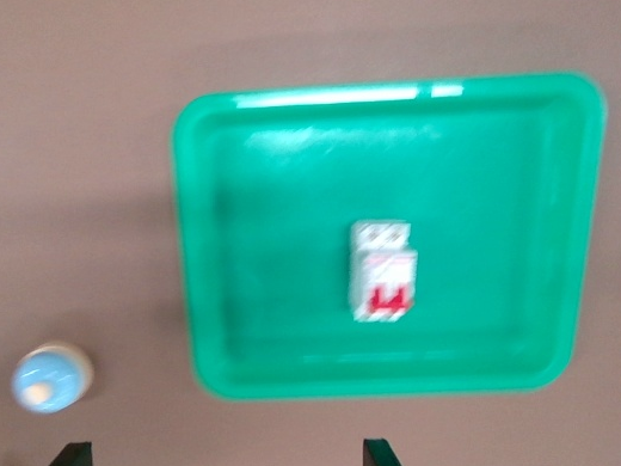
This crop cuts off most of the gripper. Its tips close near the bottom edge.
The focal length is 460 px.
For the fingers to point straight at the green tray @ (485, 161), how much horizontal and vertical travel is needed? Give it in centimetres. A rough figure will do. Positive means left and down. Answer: (-20, -13)
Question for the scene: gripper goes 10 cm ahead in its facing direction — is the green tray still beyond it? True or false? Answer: True
